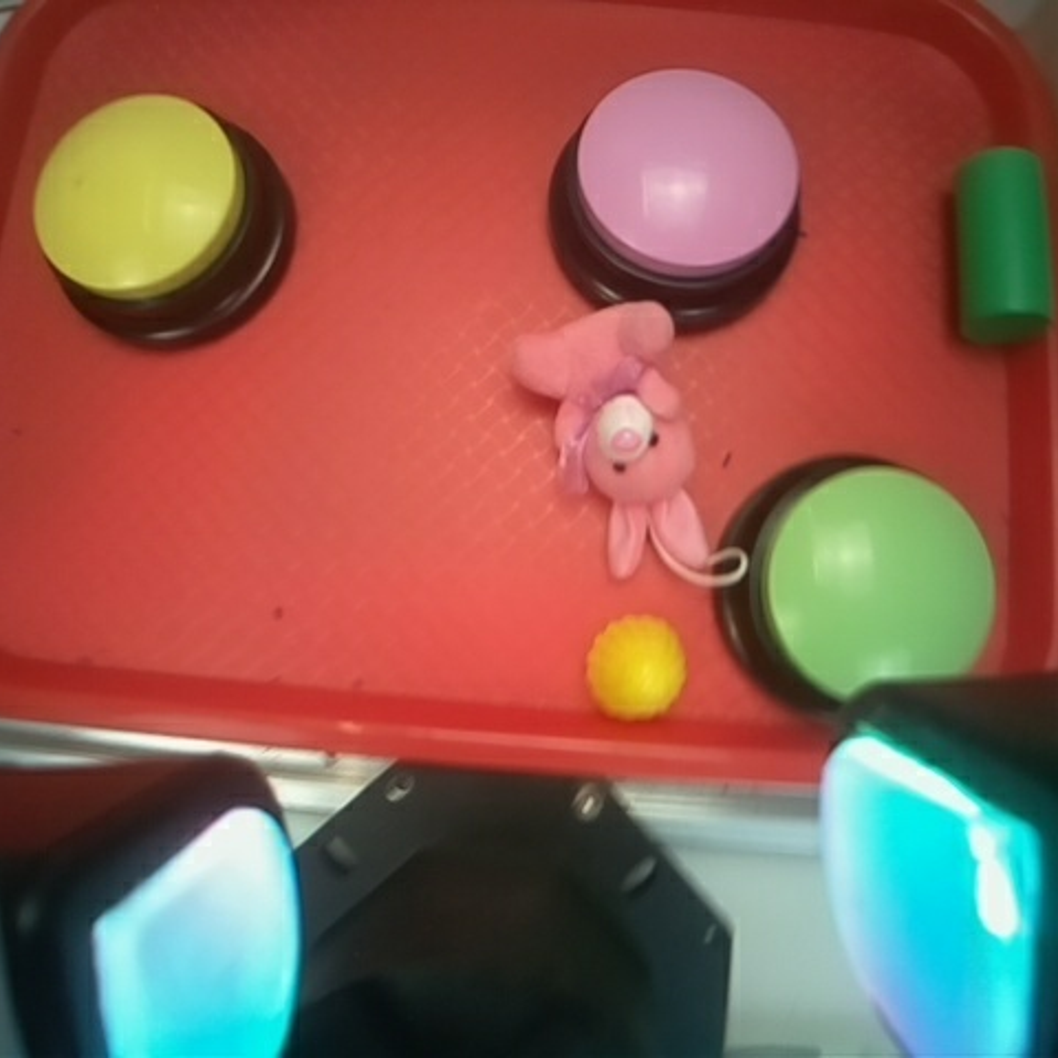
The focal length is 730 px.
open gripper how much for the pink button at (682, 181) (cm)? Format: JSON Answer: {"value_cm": 8.0}
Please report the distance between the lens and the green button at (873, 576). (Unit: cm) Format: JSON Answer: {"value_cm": 23.3}
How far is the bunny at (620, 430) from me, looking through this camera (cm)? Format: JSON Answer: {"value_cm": 25.2}
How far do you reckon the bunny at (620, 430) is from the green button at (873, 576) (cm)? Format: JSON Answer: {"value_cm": 9.7}
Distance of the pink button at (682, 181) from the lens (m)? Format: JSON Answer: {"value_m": 0.254}
